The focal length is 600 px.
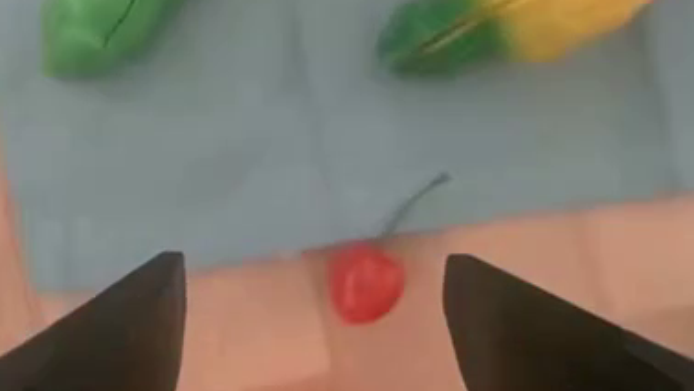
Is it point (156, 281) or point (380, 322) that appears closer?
point (156, 281)

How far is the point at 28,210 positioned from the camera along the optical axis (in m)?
0.190

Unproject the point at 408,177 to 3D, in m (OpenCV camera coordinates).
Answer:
(0.019, -0.006, 0.199)

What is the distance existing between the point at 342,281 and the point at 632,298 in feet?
0.322

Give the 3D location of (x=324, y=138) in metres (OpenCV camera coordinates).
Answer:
(-0.008, -0.019, 0.197)

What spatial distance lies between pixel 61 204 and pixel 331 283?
3.69 inches

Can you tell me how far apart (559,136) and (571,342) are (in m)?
0.141

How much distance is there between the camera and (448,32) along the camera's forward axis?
0.574ft

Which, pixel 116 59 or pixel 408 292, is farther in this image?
pixel 408 292

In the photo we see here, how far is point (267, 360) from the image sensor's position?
202 mm

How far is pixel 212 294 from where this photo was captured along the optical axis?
0.198m

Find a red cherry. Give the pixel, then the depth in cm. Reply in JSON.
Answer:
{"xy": [364, 283], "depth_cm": 18.5}

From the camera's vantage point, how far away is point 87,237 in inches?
7.52

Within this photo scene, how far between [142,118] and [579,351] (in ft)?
0.519

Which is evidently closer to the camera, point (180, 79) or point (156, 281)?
point (156, 281)

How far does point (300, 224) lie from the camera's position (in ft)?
0.645

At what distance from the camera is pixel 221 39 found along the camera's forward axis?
0.635ft

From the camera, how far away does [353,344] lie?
0.670 feet
